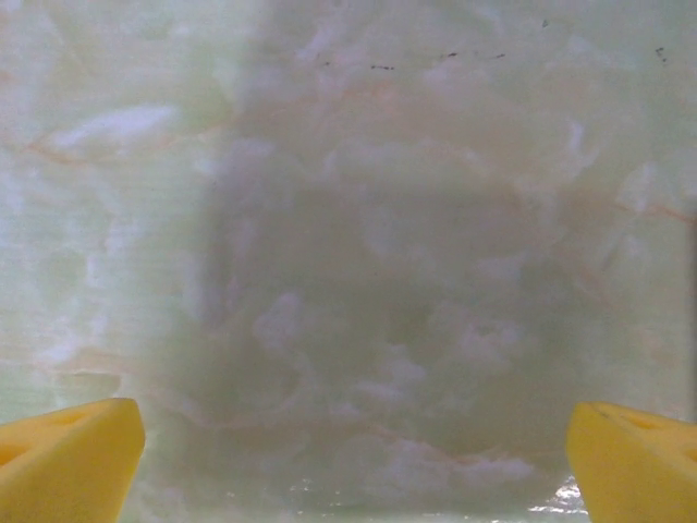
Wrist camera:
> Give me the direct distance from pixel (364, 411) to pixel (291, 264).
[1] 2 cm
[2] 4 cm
2
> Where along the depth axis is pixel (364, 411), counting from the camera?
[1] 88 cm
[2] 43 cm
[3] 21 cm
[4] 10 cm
4
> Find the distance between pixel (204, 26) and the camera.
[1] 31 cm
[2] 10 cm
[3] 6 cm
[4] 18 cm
2
